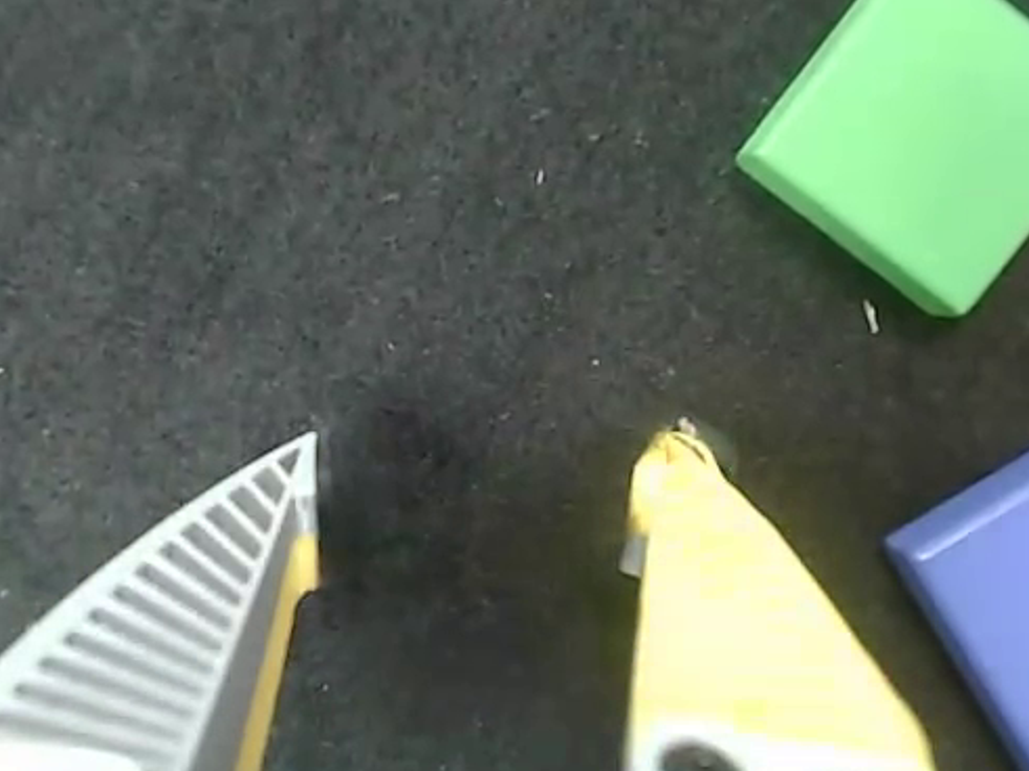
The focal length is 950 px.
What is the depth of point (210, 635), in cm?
9.1
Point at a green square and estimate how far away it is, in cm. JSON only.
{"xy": [923, 122], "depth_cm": 12.0}
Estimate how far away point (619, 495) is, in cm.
13.1
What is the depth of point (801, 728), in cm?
8.2
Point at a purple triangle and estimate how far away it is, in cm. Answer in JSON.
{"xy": [1006, 585], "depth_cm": 12.6}
